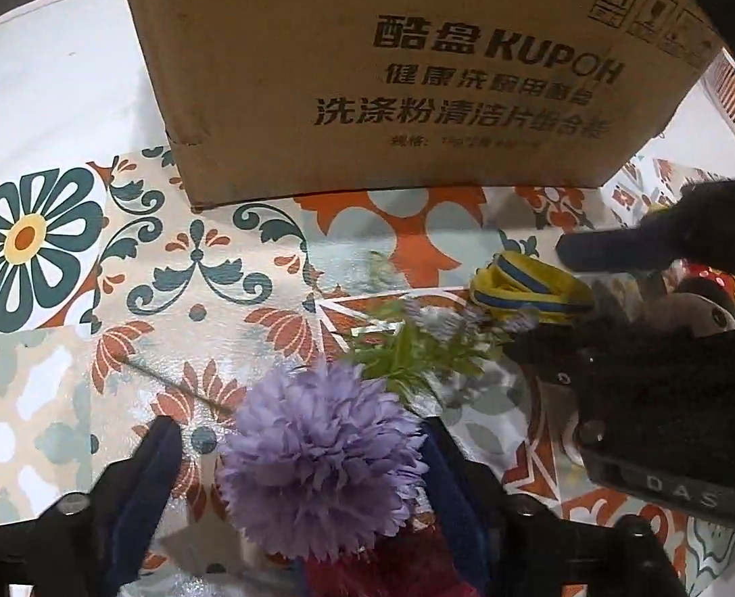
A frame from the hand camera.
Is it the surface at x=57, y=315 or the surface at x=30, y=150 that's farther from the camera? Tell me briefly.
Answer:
The farther one is the surface at x=30, y=150.
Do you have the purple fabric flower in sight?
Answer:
Yes.
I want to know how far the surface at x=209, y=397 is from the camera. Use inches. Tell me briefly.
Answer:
The camera is 5.5 in from the surface at x=209, y=397.
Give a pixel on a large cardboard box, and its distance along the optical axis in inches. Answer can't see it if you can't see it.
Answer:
x=403, y=26, 4.0 in
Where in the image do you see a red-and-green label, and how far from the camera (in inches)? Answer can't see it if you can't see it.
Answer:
can't see it
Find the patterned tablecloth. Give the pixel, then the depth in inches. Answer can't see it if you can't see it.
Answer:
x=17, y=371, 5.0 in
